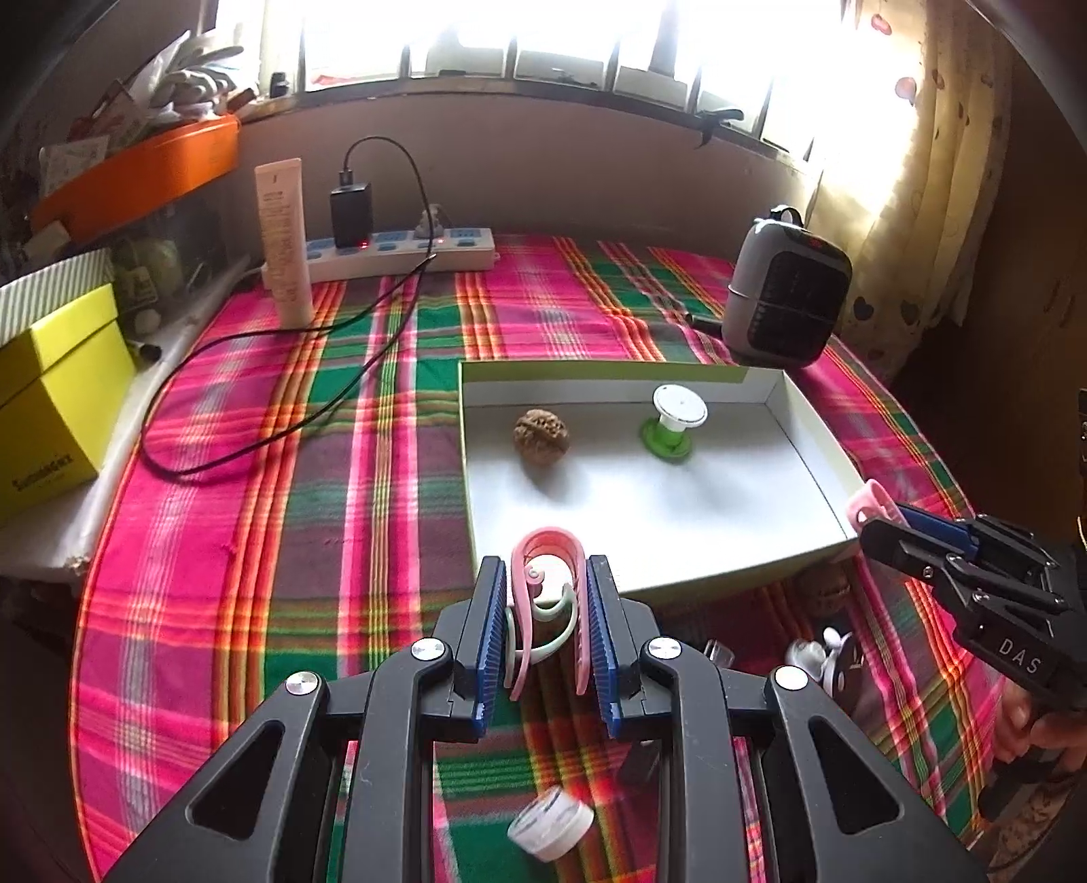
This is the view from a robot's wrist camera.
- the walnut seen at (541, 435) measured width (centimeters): 3.1
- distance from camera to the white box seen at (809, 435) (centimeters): 26.0
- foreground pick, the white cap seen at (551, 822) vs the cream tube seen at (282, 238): white cap
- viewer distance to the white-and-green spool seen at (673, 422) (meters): 0.238
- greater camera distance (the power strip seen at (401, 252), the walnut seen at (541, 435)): power strip
